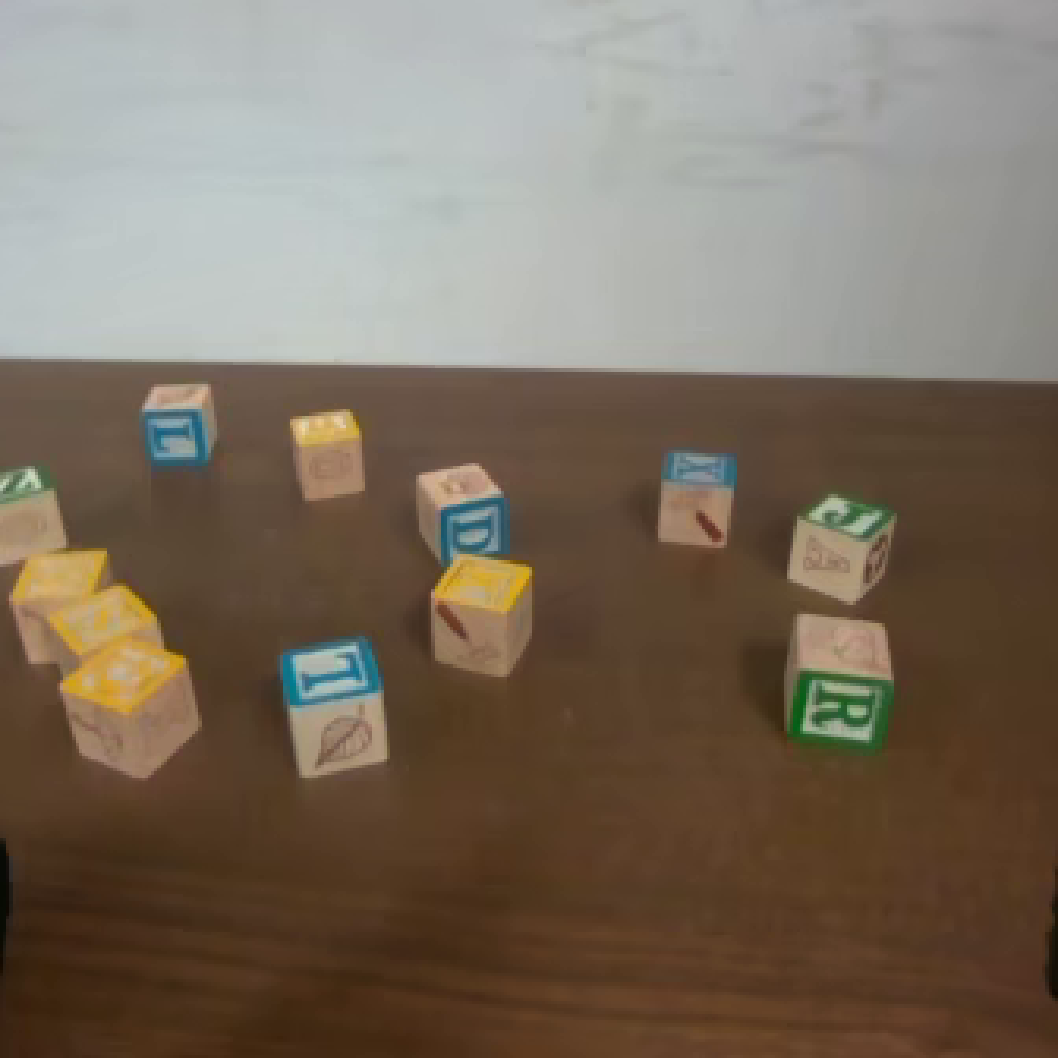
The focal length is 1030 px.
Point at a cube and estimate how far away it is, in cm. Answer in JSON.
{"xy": [335, 697], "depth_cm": 32.5}
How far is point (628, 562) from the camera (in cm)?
44.2
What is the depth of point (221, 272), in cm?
62.3
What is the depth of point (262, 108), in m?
0.57
